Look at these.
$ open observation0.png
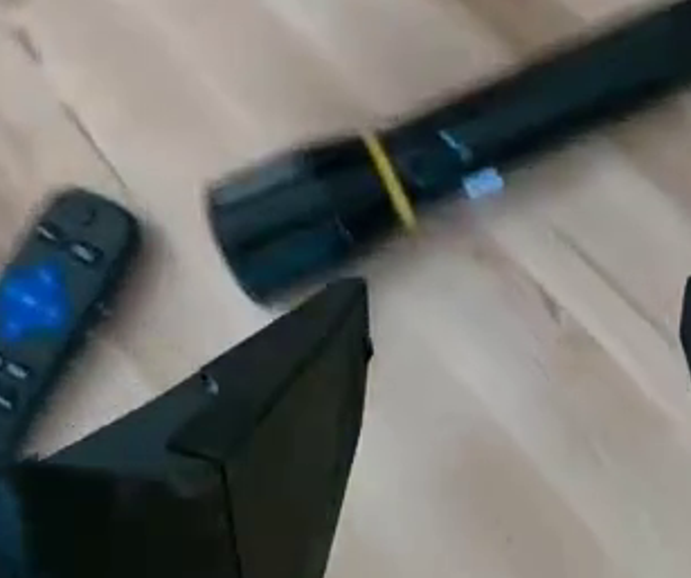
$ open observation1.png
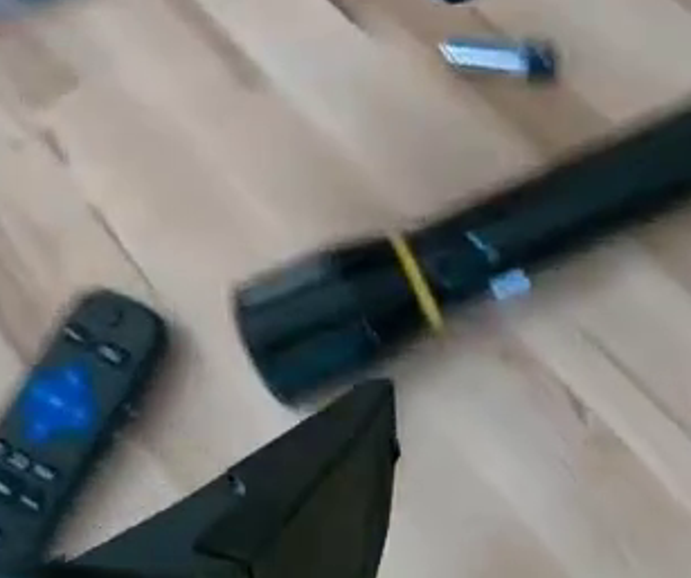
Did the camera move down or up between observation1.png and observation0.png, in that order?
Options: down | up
down
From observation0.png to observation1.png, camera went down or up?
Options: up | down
up
